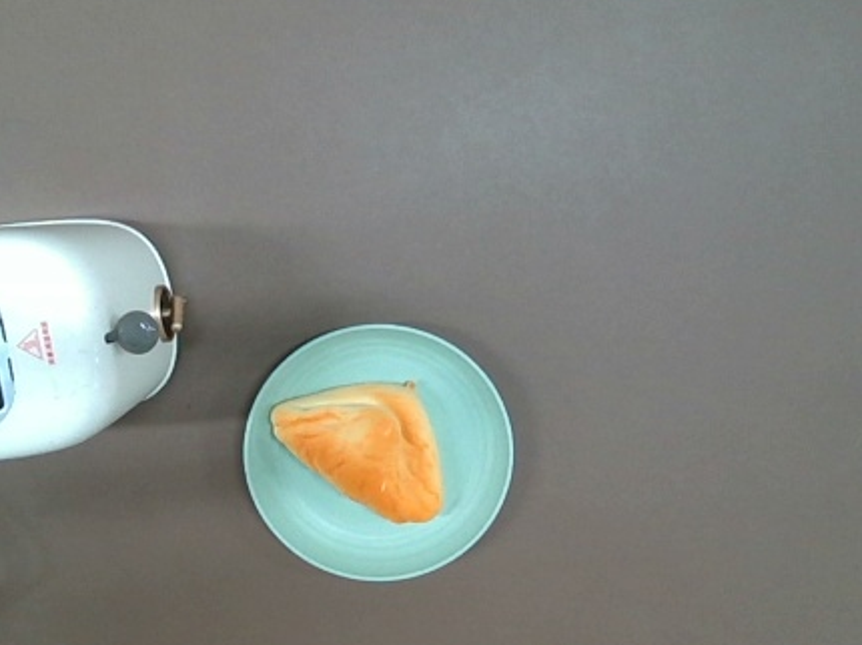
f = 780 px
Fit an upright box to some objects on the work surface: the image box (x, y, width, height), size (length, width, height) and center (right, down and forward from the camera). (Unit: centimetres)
- light green plate: [245, 325, 268, 256], [19.6, 19.3, 1.7], [-4.0, 10.0, 57.9] cm

